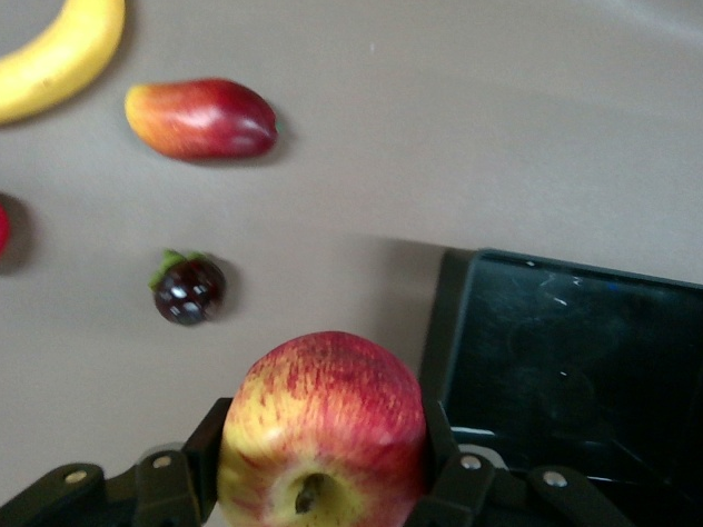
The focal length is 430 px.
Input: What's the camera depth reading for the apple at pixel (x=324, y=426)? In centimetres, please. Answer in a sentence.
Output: The estimated depth of the apple at pixel (x=324, y=426) from the camera is 11.5 centimeters.
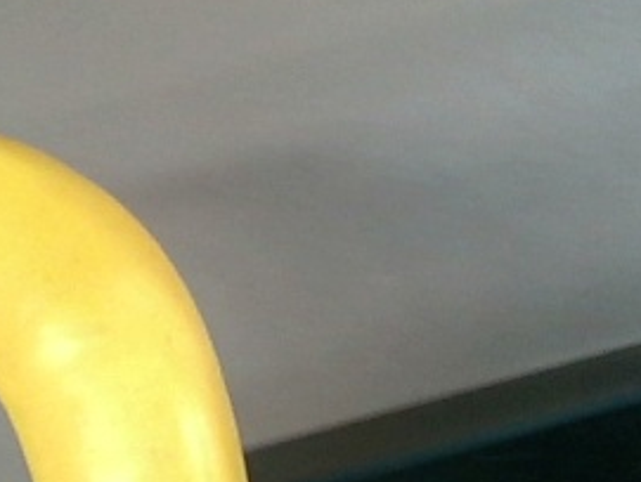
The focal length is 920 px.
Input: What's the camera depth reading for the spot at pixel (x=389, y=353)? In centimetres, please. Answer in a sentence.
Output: The estimated depth of the spot at pixel (x=389, y=353) from the camera is 39.0 centimeters.
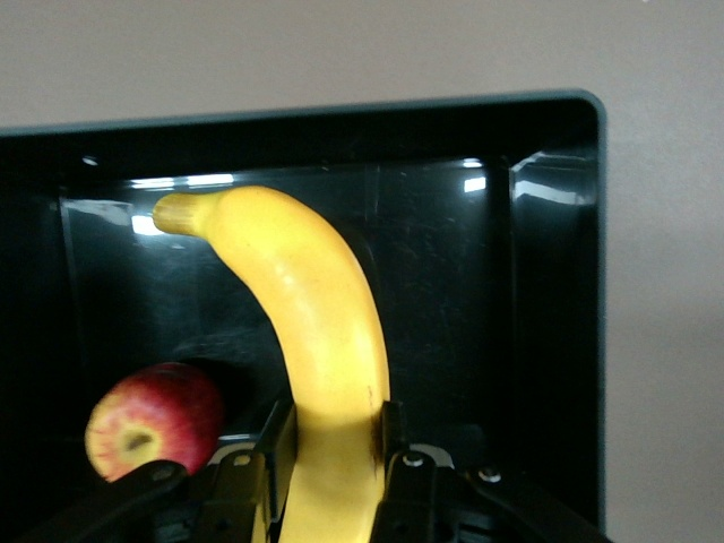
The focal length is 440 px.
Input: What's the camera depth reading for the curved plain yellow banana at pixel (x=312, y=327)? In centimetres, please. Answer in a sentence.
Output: The estimated depth of the curved plain yellow banana at pixel (x=312, y=327) from the camera is 15.2 centimeters.
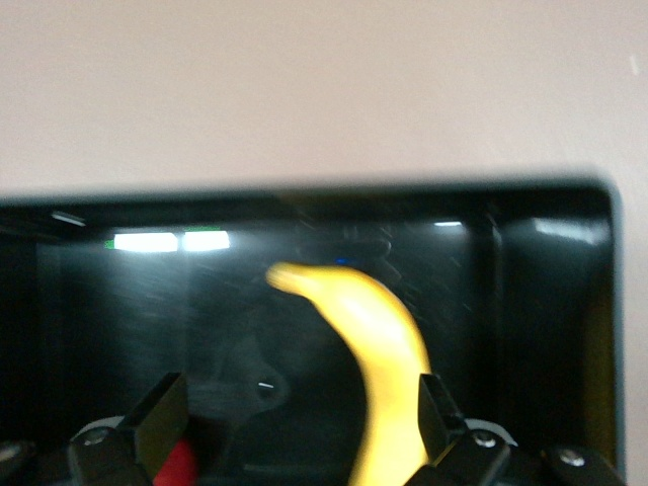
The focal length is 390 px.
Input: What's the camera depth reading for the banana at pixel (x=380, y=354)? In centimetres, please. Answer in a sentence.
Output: The estimated depth of the banana at pixel (x=380, y=354) from the camera is 21.9 centimeters.
